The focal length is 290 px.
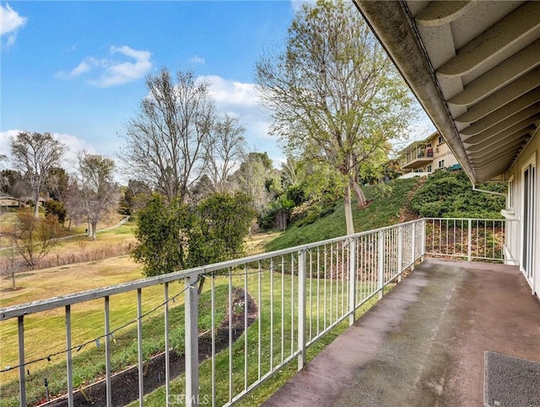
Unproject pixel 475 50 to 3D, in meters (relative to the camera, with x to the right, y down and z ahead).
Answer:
(0.99, -0.74, 1.38)

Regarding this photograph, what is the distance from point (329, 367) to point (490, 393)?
1.08 meters

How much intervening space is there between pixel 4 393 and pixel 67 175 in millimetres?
15704

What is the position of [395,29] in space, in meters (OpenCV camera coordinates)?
(0.49, -0.68, 1.11)

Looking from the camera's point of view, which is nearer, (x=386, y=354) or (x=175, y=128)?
(x=386, y=354)

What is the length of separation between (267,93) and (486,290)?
7731 millimetres

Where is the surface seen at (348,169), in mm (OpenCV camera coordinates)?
(2472, -1082, 9039)

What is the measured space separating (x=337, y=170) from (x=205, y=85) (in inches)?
300

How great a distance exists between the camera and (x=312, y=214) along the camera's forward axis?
1798 cm

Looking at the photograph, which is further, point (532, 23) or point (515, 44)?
point (515, 44)

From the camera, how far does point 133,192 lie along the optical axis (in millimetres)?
15805

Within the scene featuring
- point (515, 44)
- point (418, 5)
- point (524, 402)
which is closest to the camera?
point (418, 5)

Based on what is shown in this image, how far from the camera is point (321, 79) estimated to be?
877 cm

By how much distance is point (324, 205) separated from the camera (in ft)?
59.3

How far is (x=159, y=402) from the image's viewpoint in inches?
130

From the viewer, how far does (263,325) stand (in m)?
5.08

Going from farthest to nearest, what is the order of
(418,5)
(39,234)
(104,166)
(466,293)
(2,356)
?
(104,166) → (39,234) → (2,356) → (466,293) → (418,5)

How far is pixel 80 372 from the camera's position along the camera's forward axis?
432 centimetres

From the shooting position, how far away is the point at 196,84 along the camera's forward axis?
12.6m

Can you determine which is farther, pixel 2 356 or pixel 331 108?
pixel 331 108

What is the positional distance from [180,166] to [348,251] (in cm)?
1089

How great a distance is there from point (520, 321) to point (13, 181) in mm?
20603

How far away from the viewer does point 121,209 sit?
18.7 meters
